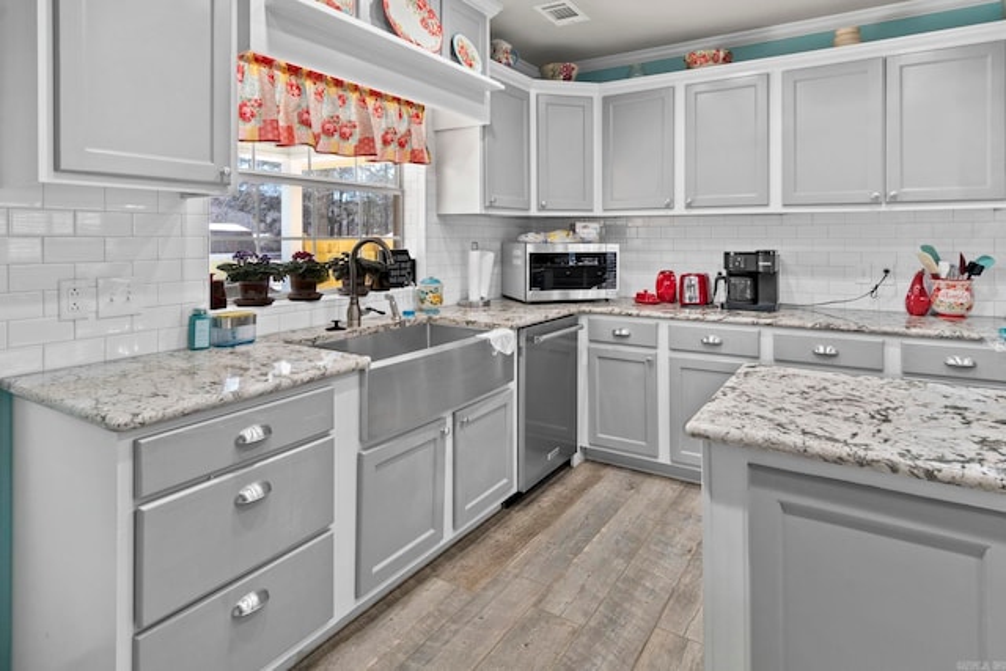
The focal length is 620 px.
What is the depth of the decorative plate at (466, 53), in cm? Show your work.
Endpoints: (454, 34), (481, 72)
Real span: about 23.1 cm
Span in pixels = sqrt((481 - 454)^2 + (72 - 34)^2) = 47 px
Depth = focal length * real span / span in pixels = 620 * 23.1 / 47 = 304.7 cm
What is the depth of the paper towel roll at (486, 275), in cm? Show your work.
Endpoints: (487, 250), (484, 300)
Real span: about 29.9 cm
Span in pixels = sqrt((487 - 484)^2 + (300 - 250)^2) = 50 px
Depth = focal length * real span / span in pixels = 620 * 29.9 / 50 = 370.8 cm
